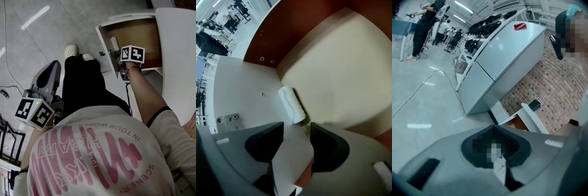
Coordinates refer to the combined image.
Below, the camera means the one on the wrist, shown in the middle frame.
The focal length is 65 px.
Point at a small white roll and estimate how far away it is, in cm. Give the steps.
Location: (292, 105)
Edges: (284, 86), (299, 122)
Size in pixels = sqrt((299 - 284)^2 + (122 - 86)^2) = 39 px
Physical size: about 8.1 cm
Depth = focal length * physical size / size in pixels = 65 * 8.1 / 39 = 13.5 cm
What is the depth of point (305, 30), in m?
0.124
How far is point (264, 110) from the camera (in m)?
0.108
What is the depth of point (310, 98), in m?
0.138
